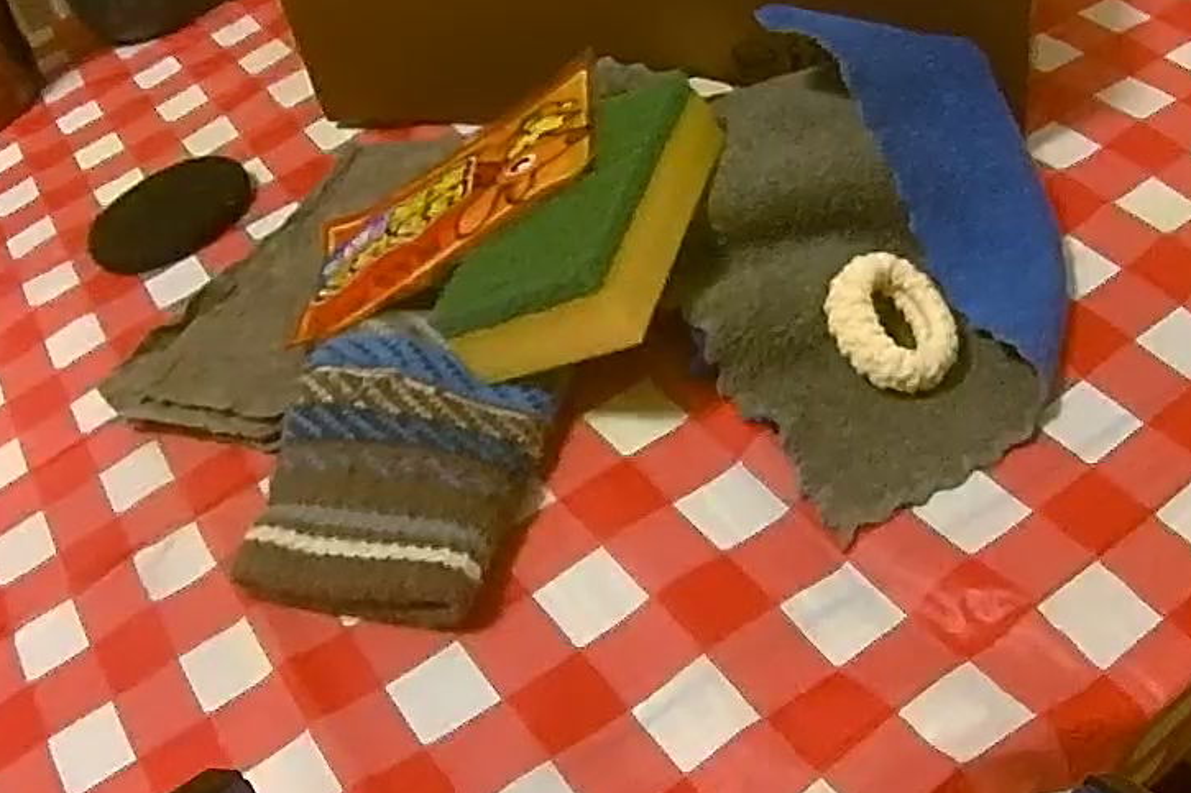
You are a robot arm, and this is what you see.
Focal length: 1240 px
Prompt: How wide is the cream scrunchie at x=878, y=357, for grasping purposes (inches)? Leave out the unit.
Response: 2.0

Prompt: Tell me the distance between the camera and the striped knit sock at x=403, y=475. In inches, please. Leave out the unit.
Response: 15.3

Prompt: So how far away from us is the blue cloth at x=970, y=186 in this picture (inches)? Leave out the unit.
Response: 16.6

